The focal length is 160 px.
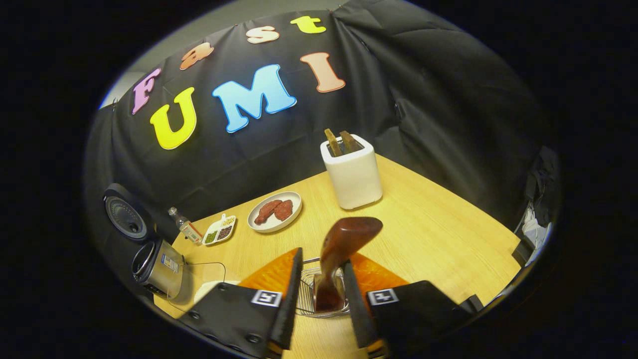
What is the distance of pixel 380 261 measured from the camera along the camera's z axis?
0.243 meters

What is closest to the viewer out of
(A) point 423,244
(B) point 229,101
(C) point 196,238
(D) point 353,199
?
(A) point 423,244

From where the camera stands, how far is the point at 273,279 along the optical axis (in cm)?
8.9

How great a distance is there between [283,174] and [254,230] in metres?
0.431

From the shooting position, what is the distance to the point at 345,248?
9.6 centimetres

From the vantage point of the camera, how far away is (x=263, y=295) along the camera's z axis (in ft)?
0.213

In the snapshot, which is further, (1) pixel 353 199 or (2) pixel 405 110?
(2) pixel 405 110

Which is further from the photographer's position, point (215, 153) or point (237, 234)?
point (215, 153)

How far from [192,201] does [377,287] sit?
0.962 m

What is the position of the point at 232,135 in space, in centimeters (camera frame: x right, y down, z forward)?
(-42.6, -25.9, 66.9)

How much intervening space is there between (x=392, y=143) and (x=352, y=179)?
0.634 metres

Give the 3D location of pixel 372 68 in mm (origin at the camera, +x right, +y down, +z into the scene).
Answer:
(298, -741, 656)

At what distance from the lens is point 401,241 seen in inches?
10.31

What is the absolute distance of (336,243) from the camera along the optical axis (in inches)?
3.73

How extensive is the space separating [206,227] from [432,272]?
81.7 centimetres

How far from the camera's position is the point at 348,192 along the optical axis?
0.368 metres

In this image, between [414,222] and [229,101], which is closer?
[414,222]

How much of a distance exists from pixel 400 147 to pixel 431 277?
795 millimetres

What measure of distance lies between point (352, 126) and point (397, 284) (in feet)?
2.860

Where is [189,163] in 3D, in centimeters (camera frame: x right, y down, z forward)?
(-67.3, -11.1, 62.0)

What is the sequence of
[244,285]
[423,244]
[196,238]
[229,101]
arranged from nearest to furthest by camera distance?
1. [244,285]
2. [423,244]
3. [196,238]
4. [229,101]

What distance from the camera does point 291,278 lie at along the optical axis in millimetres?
91

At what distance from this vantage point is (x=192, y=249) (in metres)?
0.445
